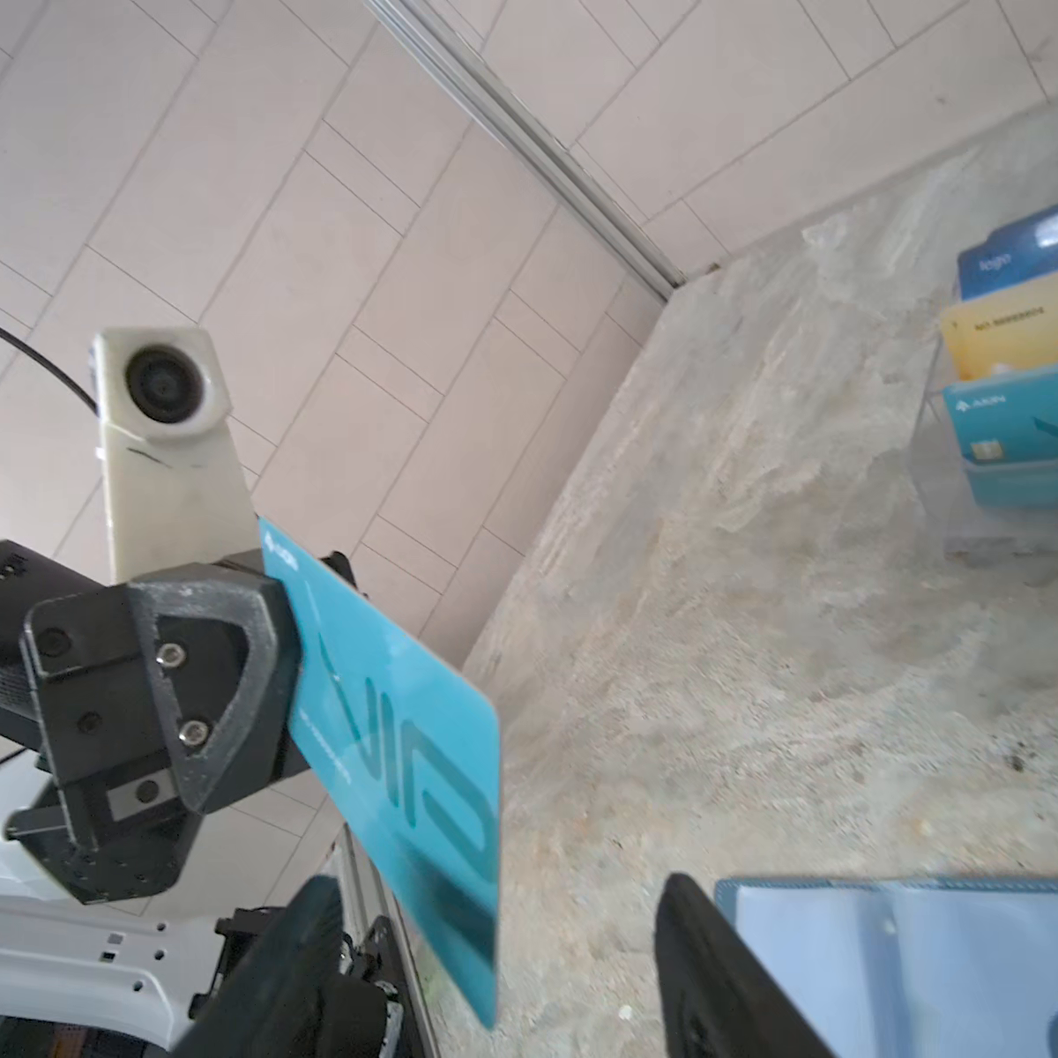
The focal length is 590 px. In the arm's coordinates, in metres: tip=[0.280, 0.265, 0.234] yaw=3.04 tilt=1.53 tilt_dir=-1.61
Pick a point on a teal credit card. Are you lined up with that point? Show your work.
Teal credit card: at (391, 725)
Where the gripper would land, going straight down: (481, 911)
Gap right in the picture ≈ 0.009 m, after correcting for the viewing angle (in raw pixels, the point is left of the landing spot)
Gap up in the picture ≈ 0.015 m
Picture right, in the arm's axes = (cos(yaw), sin(yaw)) = (cos(3.04), sin(3.04)) = (-0.995, 0.101)
Picture up, in the arm's axes = (-sin(yaw), cos(yaw)) = (-0.101, -0.995)
Move = gap right × picture right + gap up × picture up = 0.009 × (-0.995, 0.101) + 0.015 × (-0.101, -0.995) = (-0.010, -0.014) m
Target = tip + move = (0.280, 0.265) + (-0.010, -0.014) = (0.270, 0.251) m
Length of the move = √((-0.010)² + (-0.014)²) = 0.017 m
Lined up (within 0.02 m)? 0.017 < 0.02, so yes
